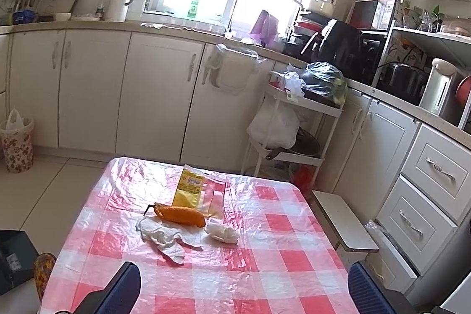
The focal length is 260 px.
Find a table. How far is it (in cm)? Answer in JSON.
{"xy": [202, 296], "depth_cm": 34.4}
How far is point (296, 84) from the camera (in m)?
1.037
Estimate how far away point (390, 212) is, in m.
0.902
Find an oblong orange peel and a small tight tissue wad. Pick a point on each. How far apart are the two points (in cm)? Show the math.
Oblong orange peel: at (180, 215), depth ≈ 46.1 cm
Small tight tissue wad: at (222, 233), depth ≈ 45.8 cm
Gap in the image plane ≈ 8.3 cm
Depth gap = 46.1 - 45.8 = 0.3 cm
Straight-line distance = sqrt(gap in the image plane^2 + depth gap^2) = sqrt(8.3^2 + 0.3^2) = 8.3 cm
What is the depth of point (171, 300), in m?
0.322
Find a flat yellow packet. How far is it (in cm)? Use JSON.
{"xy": [191, 187], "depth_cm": 54.0}
